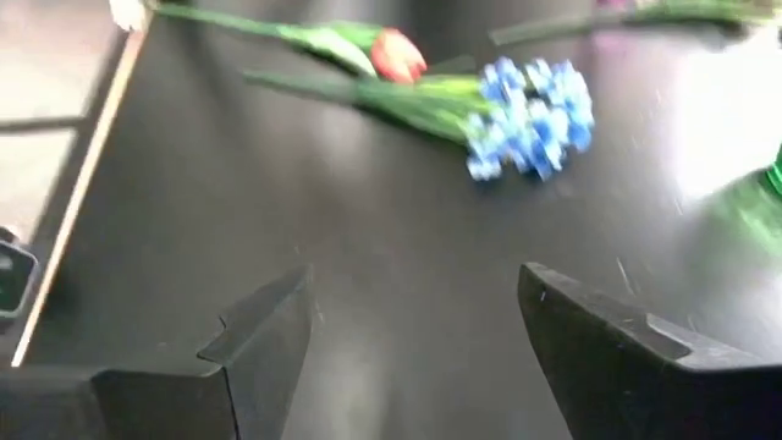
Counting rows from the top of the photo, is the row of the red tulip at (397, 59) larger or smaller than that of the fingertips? smaller
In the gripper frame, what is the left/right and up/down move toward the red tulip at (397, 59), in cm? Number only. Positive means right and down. -0.3, -6.2
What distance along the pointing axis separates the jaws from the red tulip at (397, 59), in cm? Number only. 28.1
